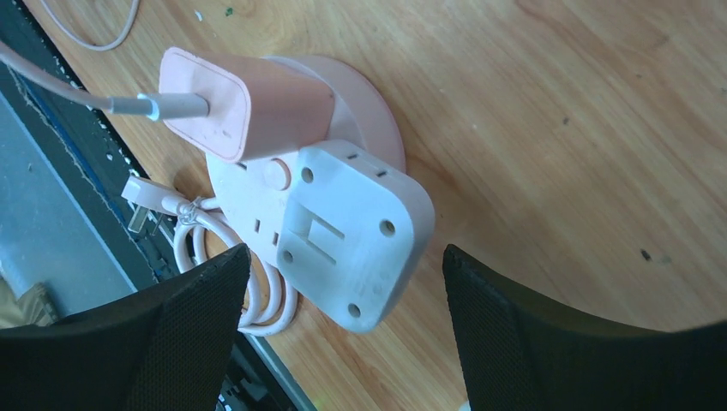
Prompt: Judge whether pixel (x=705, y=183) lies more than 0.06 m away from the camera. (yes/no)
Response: Yes.

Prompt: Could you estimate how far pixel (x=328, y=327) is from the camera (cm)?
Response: Approximately 22.3 cm.

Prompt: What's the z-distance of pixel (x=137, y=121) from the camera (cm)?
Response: Approximately 26.9 cm.

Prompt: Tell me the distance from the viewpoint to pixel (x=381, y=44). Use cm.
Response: Approximately 15.2 cm.

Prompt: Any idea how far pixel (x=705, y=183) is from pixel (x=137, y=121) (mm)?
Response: Approximately 316 mm.

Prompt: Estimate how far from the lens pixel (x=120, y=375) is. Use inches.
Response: Approximately 2.7 in.

